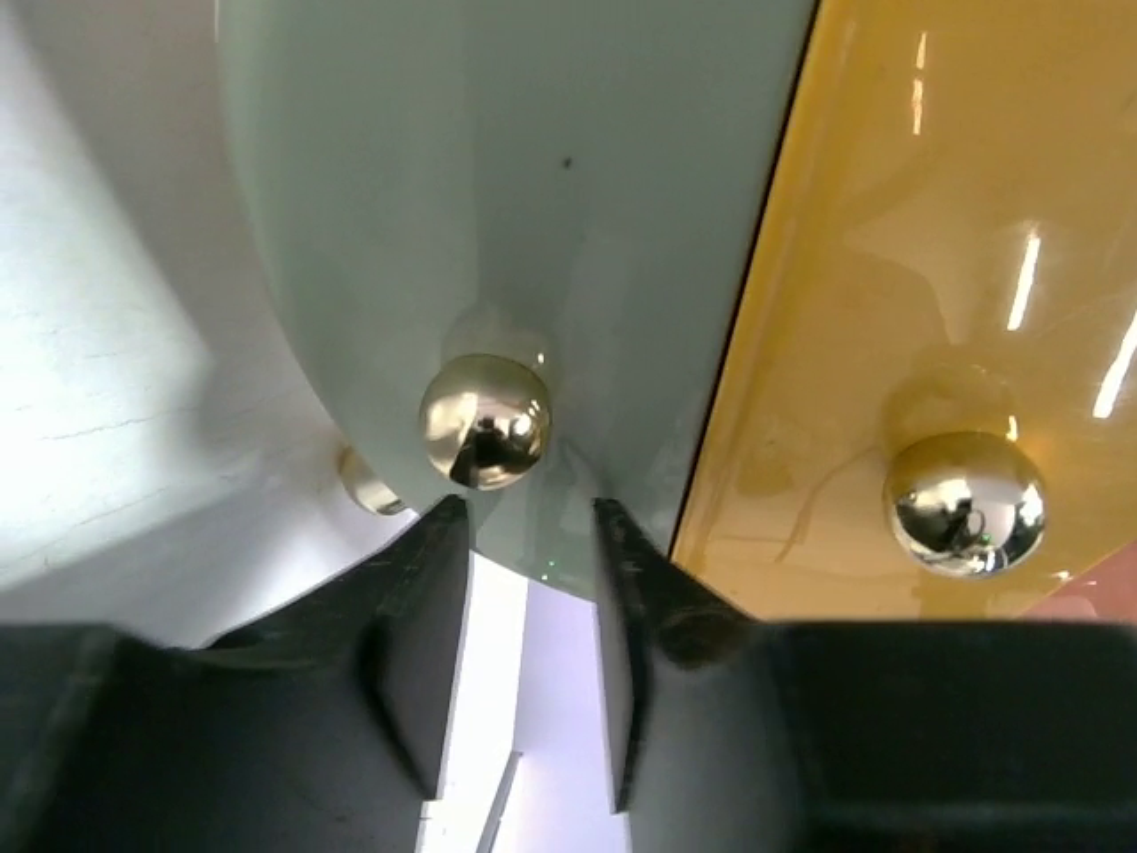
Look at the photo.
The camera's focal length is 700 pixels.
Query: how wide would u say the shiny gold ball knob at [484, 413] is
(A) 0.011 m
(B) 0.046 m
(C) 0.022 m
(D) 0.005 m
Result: (C)
